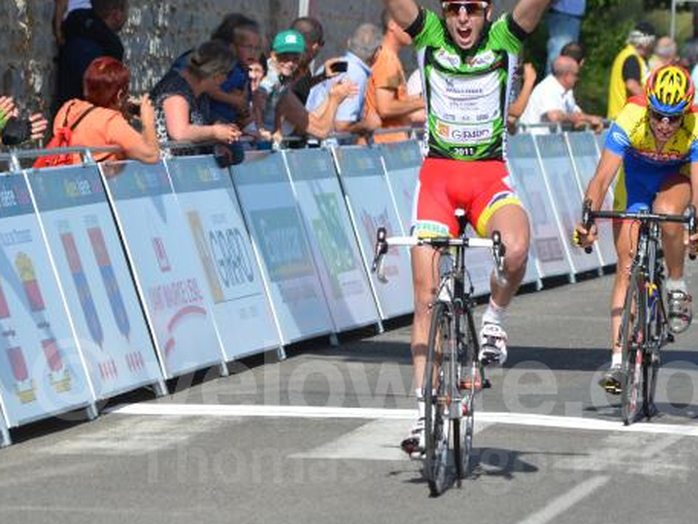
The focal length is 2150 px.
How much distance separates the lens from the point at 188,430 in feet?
36.4

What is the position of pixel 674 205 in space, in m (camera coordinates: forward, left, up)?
(12.47, -1.90, 0.33)

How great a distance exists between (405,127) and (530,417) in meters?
5.90

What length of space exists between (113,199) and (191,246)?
90cm

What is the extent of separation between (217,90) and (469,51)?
4444 mm

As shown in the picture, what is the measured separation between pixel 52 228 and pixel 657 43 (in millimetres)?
15621

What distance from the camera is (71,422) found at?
37.7 feet

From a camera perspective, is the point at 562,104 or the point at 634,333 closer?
the point at 634,333

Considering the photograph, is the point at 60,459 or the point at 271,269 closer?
the point at 60,459

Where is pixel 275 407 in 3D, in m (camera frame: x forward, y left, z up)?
(11.84, 0.40, -0.80)

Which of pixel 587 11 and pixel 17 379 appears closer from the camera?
pixel 17 379

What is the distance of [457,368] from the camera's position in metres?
9.65

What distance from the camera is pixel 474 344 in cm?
983

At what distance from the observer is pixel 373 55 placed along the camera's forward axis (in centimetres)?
1778

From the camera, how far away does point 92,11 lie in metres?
15.6

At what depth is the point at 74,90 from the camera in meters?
15.6

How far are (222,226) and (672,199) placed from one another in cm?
301

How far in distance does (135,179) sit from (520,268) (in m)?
3.24

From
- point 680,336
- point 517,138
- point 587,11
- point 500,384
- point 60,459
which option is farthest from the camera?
point 587,11

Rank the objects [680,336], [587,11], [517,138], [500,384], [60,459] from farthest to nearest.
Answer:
[587,11] > [517,138] > [680,336] > [500,384] > [60,459]

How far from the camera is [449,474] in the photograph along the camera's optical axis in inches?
378

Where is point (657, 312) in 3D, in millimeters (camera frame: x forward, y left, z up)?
(11774, -1698, -278)

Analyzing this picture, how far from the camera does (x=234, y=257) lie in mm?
13777
